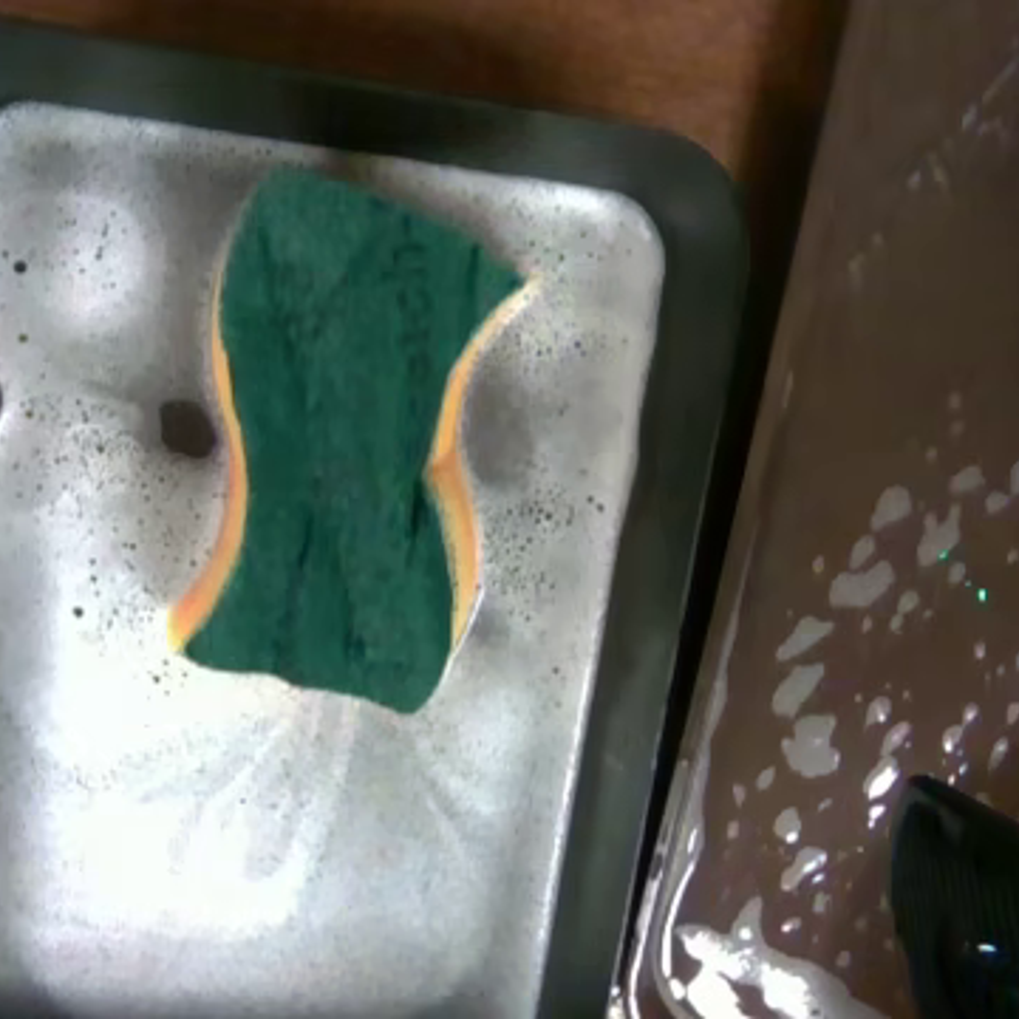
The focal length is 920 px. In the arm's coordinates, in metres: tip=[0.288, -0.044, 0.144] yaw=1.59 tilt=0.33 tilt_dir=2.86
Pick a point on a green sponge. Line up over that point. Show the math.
Green sponge: pixel (329, 604)
Where the gripper would land: (386, 583)
Error right in the picture ≈ -0.013 m
Error up in the picture ≈ -0.005 m
Picture right, in the arm's axes = (cos(yaw), sin(yaw)) = (cos(1.59), sin(1.59)) = (-0.019, 1.000)
Picture up, in the arm's axes = (-sin(yaw), cos(yaw)) = (-1.000, -0.019)
Move = error right × picture right + error up × picture up = -0.013 × (-0.019, 1.000) + (-0.005) × (-1.000, -0.019) = (0.005, -0.013) m
Goal = tip + move = (0.288, -0.044) + (0.005, -0.013) = (0.293, -0.057) m
Length of the move = √(0.005² + (-0.013)²) = 0.014 m
Lined up already (within 0.02 m)? 0.014 < 0.02, so yes
